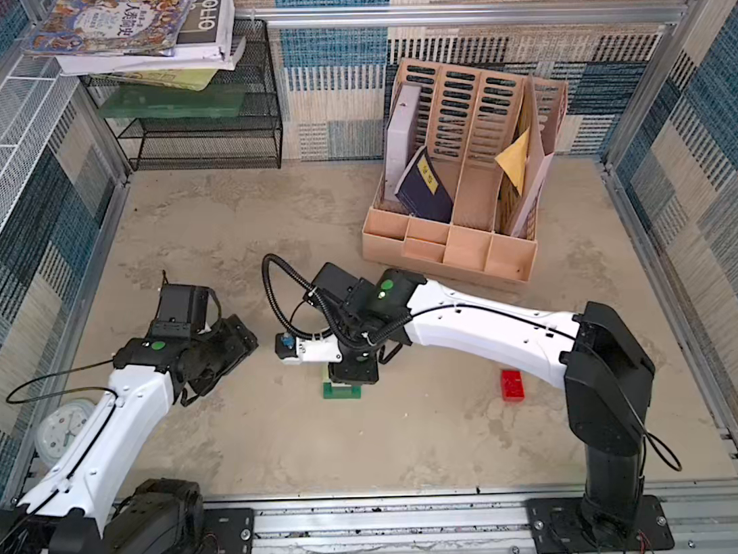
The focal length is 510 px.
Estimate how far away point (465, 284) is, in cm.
102.2
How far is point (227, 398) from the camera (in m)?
0.879
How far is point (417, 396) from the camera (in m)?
0.888
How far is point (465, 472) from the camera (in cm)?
80.6
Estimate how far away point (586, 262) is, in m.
1.053
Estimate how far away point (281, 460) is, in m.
0.820
